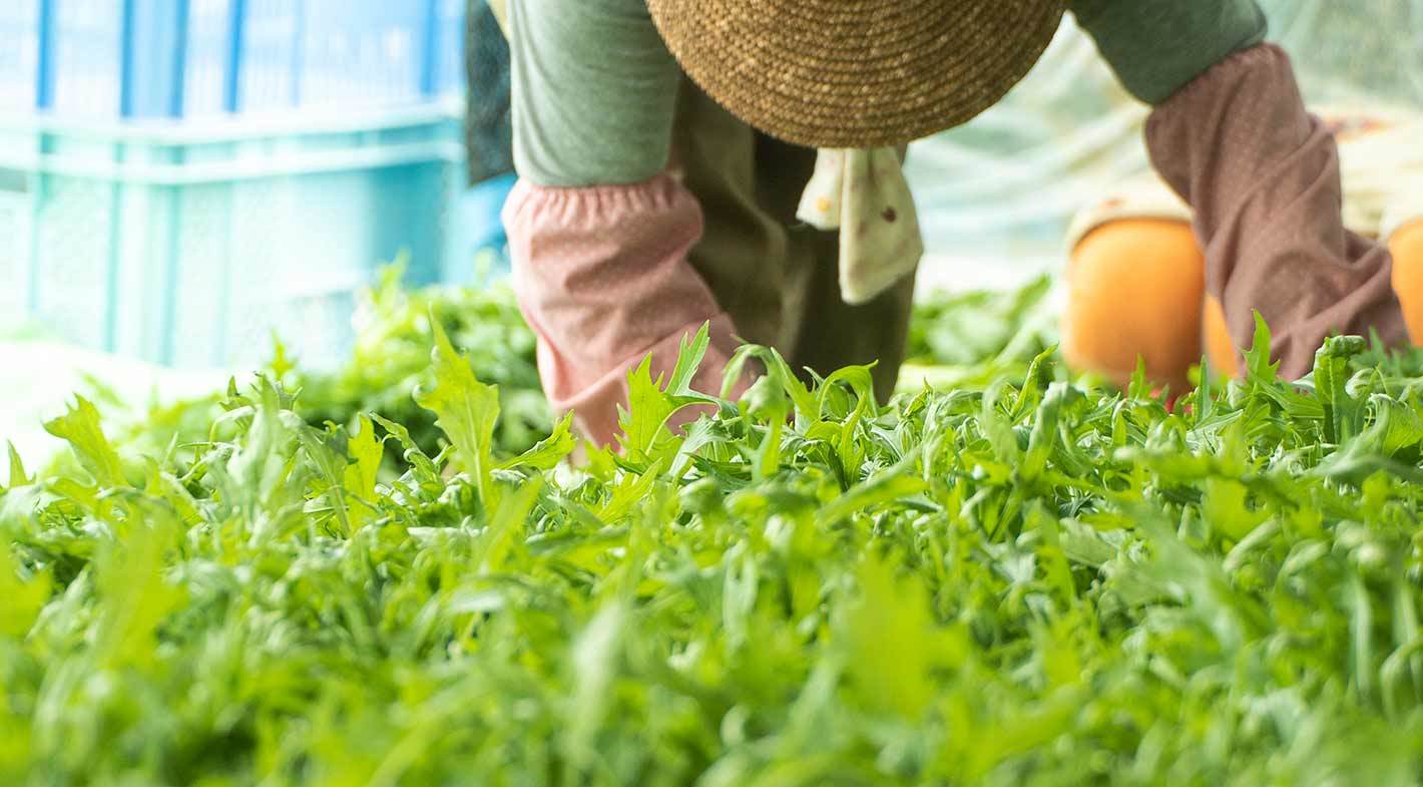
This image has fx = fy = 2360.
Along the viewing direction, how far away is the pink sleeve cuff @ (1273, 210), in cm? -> 196.7 cm.
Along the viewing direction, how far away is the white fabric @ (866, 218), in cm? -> 211.2 cm.
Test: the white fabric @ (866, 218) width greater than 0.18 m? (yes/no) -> No.
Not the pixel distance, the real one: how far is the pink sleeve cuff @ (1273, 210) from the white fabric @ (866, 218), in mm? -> 360 mm.
